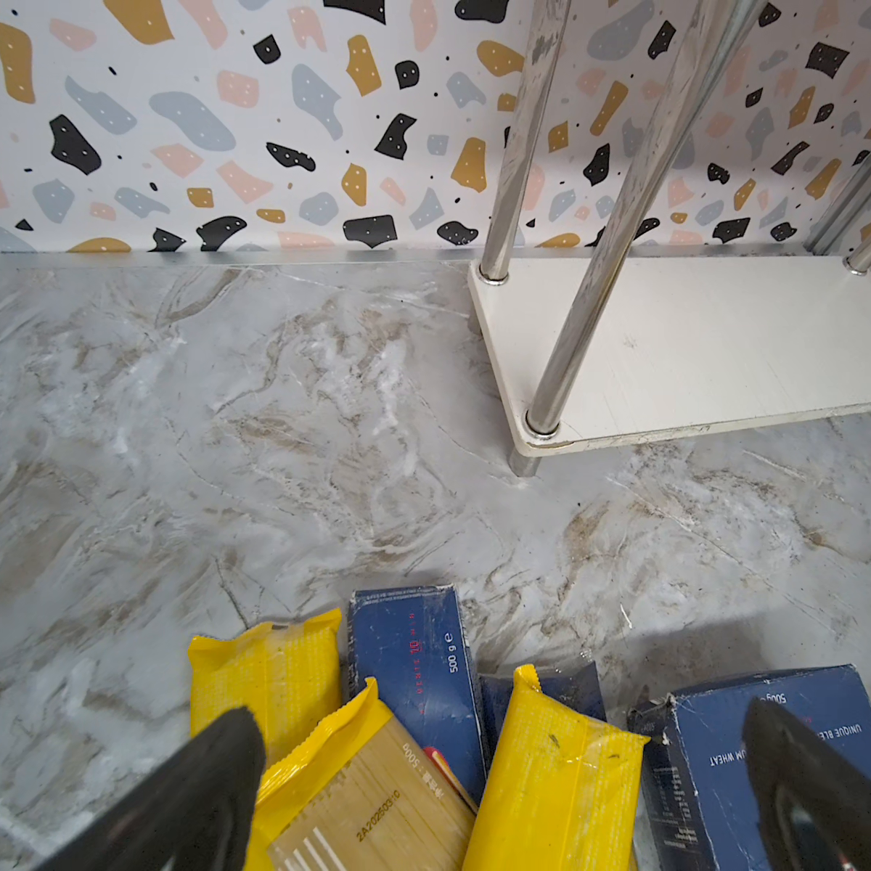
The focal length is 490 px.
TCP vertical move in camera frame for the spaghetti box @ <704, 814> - Down
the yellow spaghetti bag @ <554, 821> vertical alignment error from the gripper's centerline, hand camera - 19.0 cm down
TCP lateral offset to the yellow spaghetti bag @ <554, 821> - 2.6 cm right
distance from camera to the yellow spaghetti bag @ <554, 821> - 25.7 cm
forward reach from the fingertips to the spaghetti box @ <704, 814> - 9.1 cm
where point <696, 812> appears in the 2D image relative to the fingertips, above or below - Below
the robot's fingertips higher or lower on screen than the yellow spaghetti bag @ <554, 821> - Higher
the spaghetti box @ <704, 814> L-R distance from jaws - 10.8 cm right
